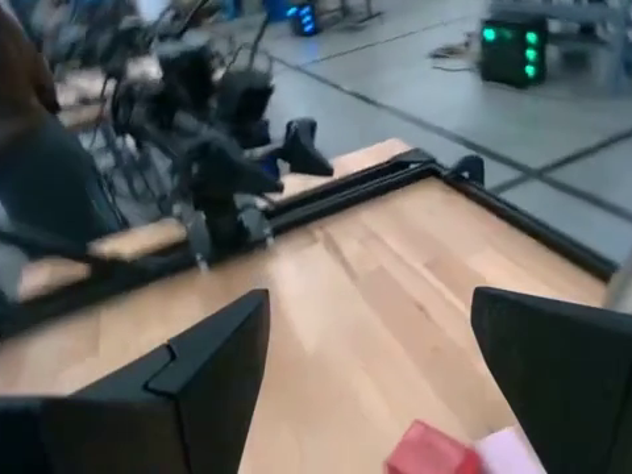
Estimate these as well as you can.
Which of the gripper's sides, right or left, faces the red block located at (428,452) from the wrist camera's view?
right
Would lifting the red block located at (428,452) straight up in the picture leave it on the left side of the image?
no
